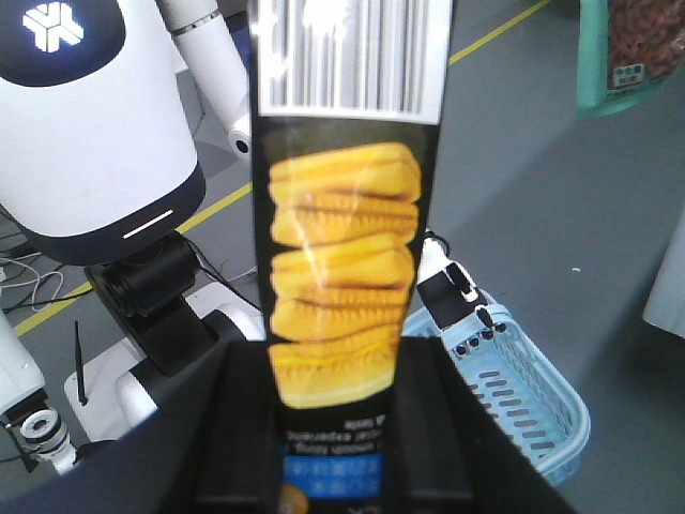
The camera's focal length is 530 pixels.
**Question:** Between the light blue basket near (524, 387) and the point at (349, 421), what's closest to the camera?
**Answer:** Should be the point at (349, 421).

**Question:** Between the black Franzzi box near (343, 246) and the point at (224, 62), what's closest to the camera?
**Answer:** Should be the black Franzzi box near (343, 246).

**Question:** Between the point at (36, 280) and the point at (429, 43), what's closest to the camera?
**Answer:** Should be the point at (429, 43).

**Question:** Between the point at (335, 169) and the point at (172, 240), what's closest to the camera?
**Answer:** Should be the point at (335, 169).

